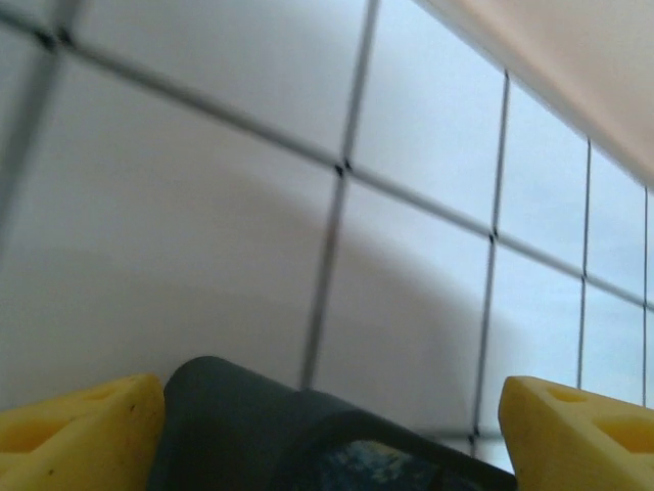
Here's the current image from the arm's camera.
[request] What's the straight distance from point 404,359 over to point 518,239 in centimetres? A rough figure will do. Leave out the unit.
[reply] 11
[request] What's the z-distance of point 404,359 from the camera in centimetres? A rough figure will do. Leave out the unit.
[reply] 17
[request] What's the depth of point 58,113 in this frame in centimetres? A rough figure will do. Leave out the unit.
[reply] 11
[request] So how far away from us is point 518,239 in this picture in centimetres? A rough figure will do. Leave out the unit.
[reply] 23
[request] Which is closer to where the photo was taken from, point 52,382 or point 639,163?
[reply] point 52,382
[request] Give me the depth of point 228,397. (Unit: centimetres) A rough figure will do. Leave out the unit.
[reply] 9
